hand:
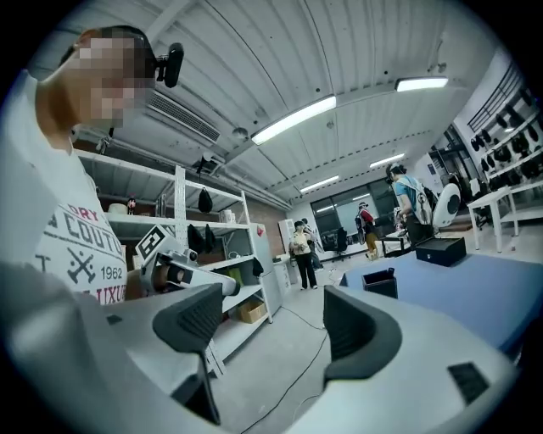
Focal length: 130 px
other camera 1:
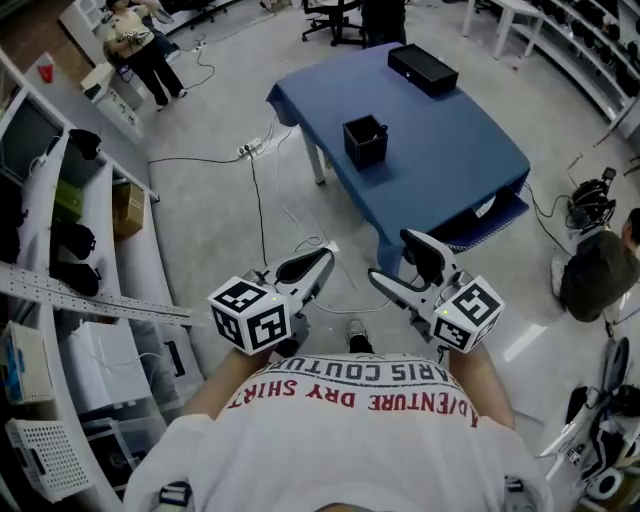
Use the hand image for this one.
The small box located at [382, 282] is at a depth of 0.24m.
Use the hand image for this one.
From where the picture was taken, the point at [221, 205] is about 1.83m away.
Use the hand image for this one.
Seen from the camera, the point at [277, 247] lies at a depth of 3.84m.
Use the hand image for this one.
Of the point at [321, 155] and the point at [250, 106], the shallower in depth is the point at [250, 106].
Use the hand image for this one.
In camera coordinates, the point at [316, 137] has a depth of 2.20m.
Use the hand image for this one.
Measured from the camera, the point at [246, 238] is 1.81m away.
